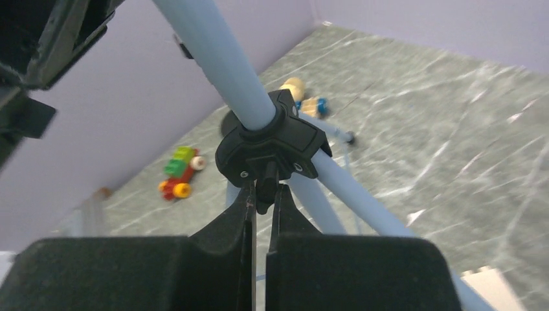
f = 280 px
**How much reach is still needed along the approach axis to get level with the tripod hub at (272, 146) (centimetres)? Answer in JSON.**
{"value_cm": 1.0}

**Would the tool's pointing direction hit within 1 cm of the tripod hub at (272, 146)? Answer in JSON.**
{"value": false}

